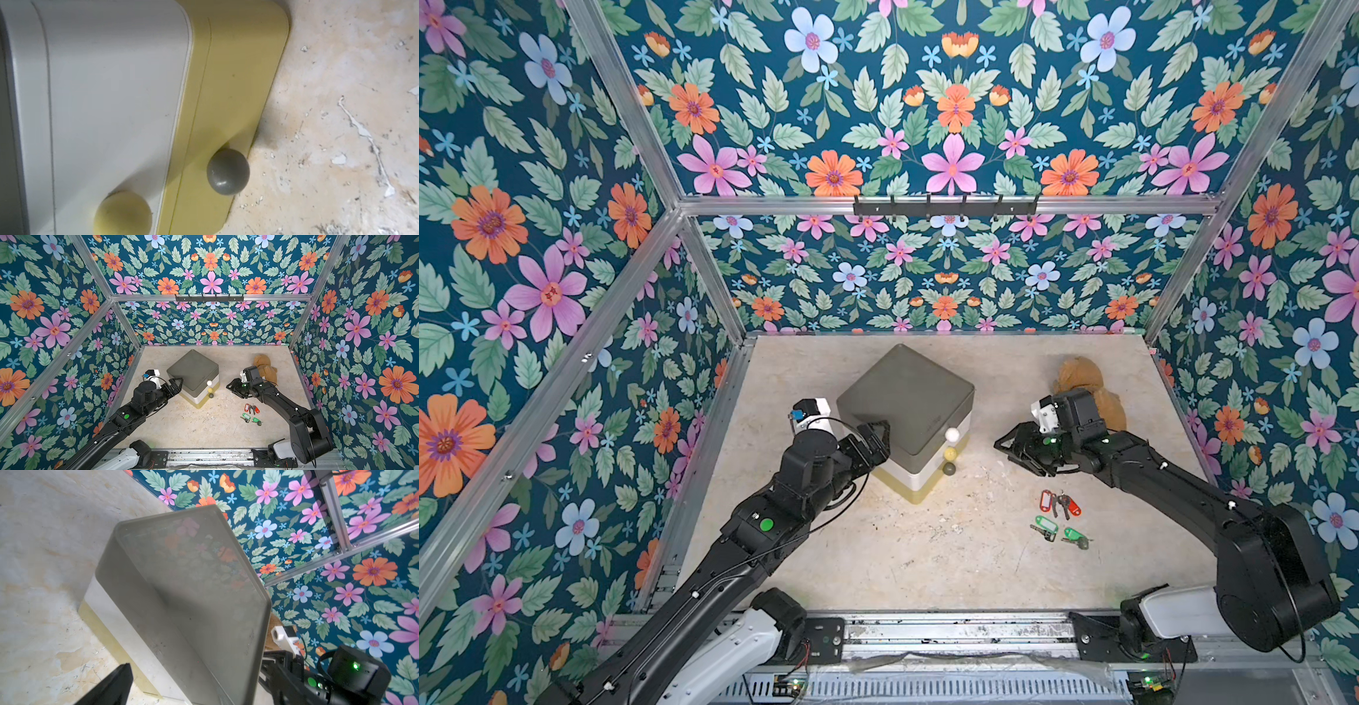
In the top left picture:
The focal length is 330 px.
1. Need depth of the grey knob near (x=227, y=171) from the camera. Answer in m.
0.211 meters
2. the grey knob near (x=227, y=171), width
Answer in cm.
2.8 centimeters
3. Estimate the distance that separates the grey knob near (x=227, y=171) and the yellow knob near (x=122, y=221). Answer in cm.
6.9 centimeters
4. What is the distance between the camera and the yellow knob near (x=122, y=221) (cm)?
16.6 centimeters
